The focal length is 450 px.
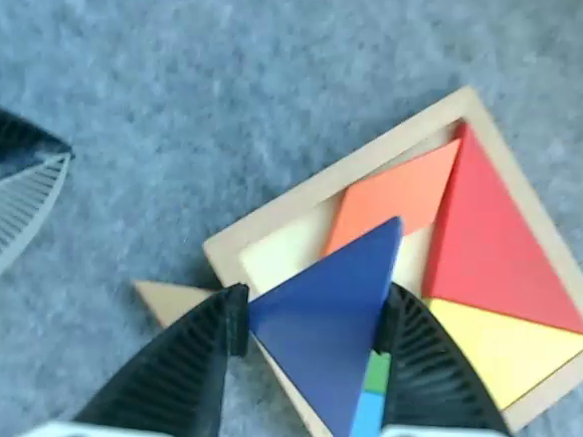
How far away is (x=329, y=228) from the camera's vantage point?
17.4cm

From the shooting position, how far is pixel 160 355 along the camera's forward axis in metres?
0.094

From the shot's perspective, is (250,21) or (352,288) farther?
(250,21)

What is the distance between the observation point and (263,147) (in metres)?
0.181

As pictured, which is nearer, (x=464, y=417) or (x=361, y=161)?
(x=464, y=417)

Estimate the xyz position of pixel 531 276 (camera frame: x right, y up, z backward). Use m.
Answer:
(0.093, -0.023, -0.177)

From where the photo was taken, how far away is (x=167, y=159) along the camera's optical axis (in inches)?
7.04

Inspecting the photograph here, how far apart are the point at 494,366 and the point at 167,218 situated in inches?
5.40

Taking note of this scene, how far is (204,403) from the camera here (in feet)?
0.280

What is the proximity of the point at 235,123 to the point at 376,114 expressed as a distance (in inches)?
2.27

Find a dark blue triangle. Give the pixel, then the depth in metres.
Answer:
(330,323), 0.114 metres

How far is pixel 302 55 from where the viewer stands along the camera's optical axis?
18.3 cm

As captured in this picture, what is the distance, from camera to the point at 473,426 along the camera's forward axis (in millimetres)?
79

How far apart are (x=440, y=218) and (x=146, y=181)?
11.6cm

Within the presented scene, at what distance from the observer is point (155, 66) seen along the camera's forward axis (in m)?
0.179

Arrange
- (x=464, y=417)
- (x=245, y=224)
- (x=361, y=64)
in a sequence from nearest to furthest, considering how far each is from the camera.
(x=464, y=417) < (x=245, y=224) < (x=361, y=64)

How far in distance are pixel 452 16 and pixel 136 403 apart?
0.615 feet

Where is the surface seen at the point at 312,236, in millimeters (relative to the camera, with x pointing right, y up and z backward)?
(8, -7, -173)
